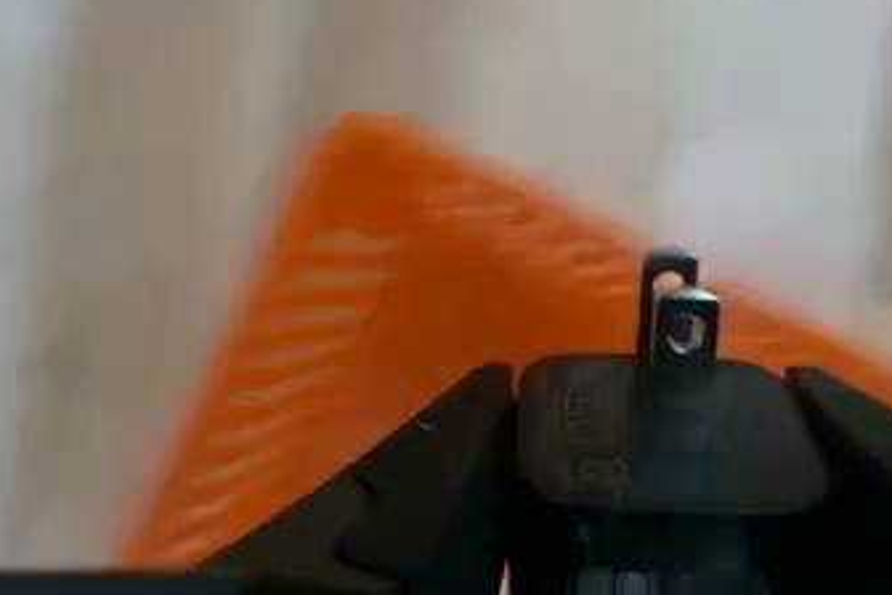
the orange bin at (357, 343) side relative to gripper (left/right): Left
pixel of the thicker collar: Not visible
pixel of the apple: Apple not found
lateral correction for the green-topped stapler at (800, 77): Not in frame
